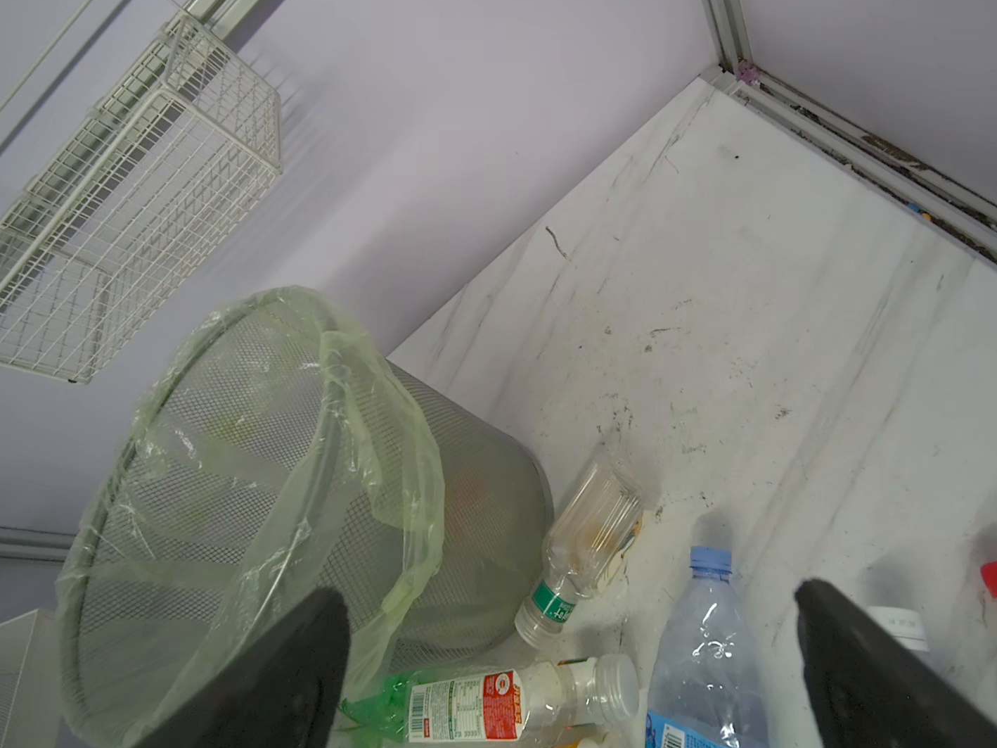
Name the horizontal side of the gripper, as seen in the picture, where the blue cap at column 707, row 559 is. Right
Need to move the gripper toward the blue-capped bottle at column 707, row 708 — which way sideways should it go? Right
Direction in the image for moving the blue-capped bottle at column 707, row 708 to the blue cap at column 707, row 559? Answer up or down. Up
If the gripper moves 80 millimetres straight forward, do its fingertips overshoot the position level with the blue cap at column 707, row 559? No
